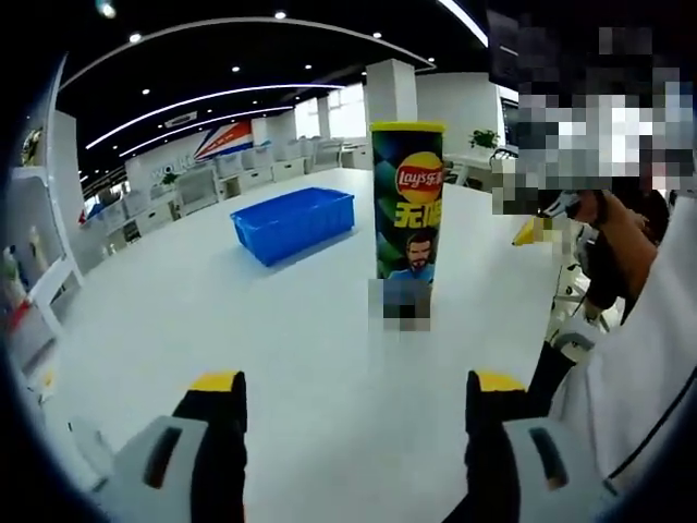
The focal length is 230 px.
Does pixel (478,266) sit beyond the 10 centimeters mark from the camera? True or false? true
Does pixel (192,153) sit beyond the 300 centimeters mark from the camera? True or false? true
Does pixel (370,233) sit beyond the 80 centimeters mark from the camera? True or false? false
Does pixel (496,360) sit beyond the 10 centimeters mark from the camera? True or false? true
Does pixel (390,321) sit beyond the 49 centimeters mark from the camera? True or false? false
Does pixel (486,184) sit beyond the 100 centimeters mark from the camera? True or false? true
